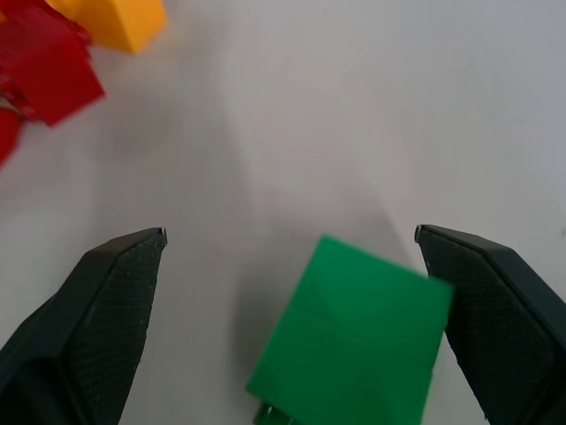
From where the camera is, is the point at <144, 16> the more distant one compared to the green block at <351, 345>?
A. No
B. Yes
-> B
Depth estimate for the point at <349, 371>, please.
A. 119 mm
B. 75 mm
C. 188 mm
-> B
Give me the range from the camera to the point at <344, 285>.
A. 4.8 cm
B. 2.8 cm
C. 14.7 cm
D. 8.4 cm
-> D
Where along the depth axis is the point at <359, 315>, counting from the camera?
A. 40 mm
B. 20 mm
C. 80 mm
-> C
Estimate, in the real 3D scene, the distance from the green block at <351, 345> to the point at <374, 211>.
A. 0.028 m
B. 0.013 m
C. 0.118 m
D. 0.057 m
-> D
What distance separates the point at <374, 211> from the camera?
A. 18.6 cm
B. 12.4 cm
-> B
